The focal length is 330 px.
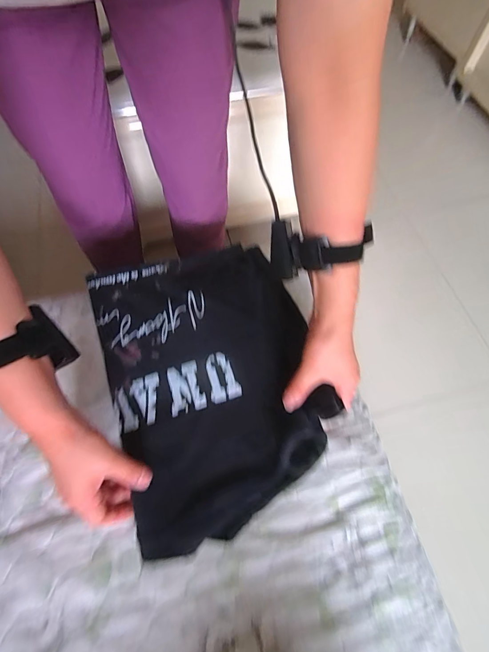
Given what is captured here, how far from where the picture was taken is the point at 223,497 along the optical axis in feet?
1.173

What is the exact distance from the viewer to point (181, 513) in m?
0.346

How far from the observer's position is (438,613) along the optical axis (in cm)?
33.7

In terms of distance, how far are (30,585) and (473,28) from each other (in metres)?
1.899

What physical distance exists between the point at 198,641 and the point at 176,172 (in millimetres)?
588

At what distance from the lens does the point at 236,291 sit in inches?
18.46

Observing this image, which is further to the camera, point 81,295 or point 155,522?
point 81,295

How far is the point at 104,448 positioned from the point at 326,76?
1.229ft

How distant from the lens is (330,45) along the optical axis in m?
0.245

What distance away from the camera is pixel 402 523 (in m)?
0.369

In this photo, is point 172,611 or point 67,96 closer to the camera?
point 172,611

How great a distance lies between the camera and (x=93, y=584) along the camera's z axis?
0.338 meters

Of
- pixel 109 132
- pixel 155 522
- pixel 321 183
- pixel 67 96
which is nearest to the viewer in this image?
pixel 321 183

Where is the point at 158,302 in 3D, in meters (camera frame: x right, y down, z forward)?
(-0.121, -0.033, 0.468)

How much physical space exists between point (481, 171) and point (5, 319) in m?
1.672

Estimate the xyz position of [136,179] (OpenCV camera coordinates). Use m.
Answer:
(-0.252, -0.343, 0.780)

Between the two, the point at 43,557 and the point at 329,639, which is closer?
the point at 329,639

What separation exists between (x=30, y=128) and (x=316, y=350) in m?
0.487

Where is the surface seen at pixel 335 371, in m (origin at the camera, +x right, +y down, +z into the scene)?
(0.099, 0.049, 0.366)

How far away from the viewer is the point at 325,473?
1.265 feet

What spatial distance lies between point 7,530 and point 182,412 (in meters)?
0.222

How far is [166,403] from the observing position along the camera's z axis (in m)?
0.404

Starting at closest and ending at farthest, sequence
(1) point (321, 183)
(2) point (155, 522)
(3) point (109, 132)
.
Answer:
(1) point (321, 183)
(2) point (155, 522)
(3) point (109, 132)
